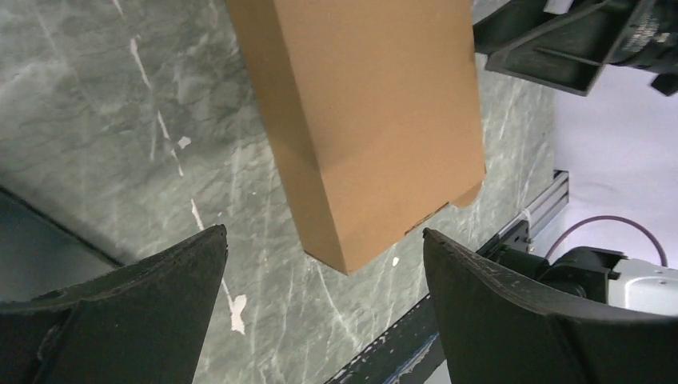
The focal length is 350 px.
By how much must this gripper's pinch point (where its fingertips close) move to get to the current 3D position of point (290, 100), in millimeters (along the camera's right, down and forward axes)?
(-22, -74, 58)

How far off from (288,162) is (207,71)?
0.257ft

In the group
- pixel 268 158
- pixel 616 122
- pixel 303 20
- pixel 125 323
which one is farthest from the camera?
pixel 616 122

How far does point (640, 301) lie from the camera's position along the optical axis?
364 mm

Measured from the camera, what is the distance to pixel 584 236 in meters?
0.687

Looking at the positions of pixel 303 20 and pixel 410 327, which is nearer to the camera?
pixel 303 20

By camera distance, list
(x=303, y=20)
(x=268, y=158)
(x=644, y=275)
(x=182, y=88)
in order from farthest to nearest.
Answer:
(x=644, y=275)
(x=268, y=158)
(x=182, y=88)
(x=303, y=20)

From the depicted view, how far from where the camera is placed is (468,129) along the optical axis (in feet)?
1.001

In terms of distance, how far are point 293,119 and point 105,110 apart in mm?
105

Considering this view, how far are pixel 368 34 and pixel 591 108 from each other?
562 millimetres

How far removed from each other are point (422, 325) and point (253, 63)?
354mm

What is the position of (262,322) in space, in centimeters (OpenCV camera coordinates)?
(-6.1, 10.3, 27.7)

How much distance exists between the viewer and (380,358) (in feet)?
1.246

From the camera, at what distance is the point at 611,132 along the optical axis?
58.5 centimetres

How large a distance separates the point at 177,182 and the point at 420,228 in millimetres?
263

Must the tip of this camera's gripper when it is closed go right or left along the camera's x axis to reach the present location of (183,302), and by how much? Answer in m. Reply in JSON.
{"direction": "left", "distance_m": 0.042}

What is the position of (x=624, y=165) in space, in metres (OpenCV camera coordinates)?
(0.496, -0.050, 0.592)

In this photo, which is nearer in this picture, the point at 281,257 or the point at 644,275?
the point at 281,257

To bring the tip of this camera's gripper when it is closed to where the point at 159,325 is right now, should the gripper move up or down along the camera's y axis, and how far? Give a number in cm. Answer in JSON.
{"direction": "down", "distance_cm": 1.8}

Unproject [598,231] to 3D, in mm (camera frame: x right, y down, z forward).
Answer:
(507, 73, 665)

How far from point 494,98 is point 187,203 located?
0.402 m

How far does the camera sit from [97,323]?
2.70 inches

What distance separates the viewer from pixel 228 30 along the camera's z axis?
225mm

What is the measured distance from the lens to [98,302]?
0.232ft

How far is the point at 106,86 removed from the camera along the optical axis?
0.619 feet

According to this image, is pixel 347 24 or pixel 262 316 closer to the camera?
pixel 347 24

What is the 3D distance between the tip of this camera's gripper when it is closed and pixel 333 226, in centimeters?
8.1
